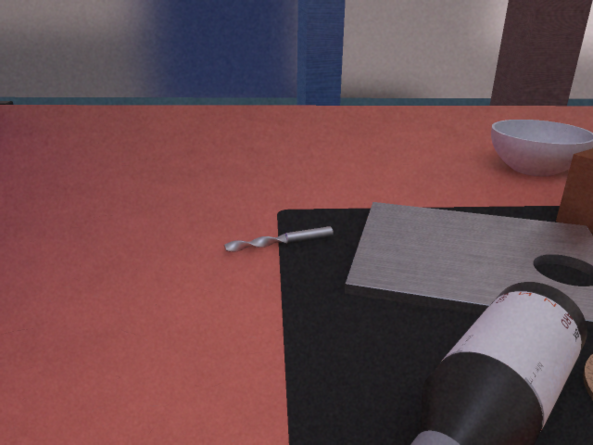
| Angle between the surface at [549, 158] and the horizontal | 69° |
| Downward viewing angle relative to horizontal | 25° |
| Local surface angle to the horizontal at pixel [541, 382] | 49° |
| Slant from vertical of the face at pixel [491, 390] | 60° |
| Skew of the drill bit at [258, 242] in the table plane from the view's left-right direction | 20° |
